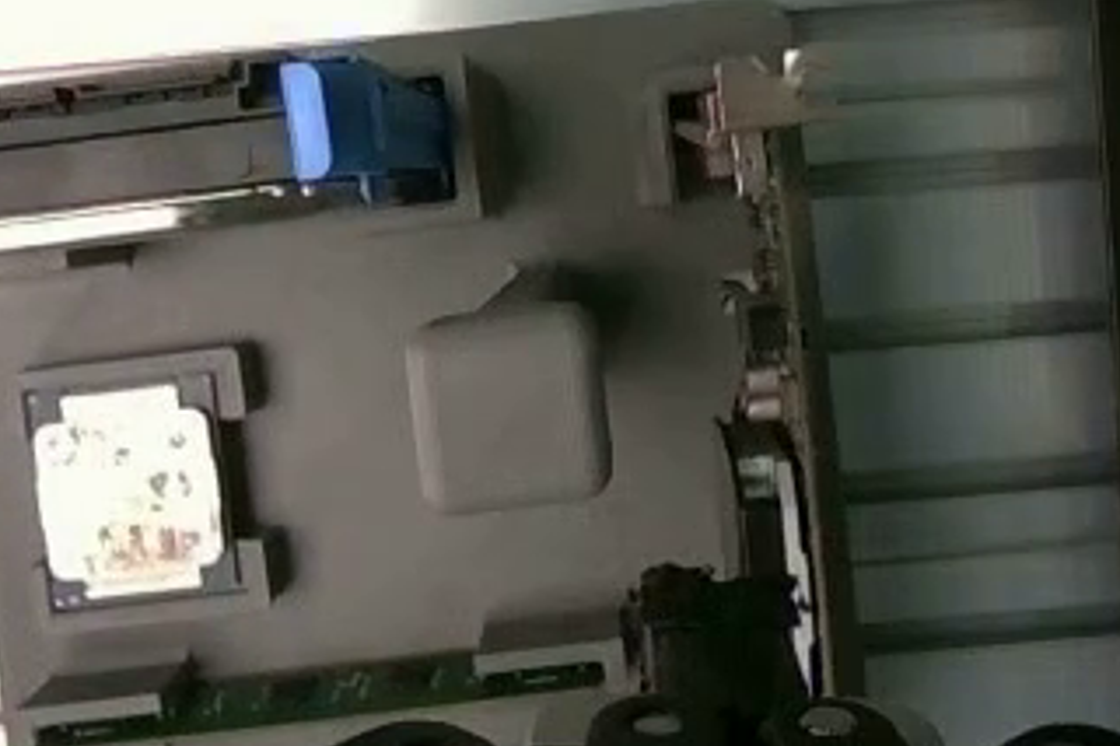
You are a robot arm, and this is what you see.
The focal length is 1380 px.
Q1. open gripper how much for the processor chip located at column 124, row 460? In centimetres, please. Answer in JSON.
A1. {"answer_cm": 4.3}

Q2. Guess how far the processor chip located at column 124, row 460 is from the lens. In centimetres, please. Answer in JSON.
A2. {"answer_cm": 33.4}

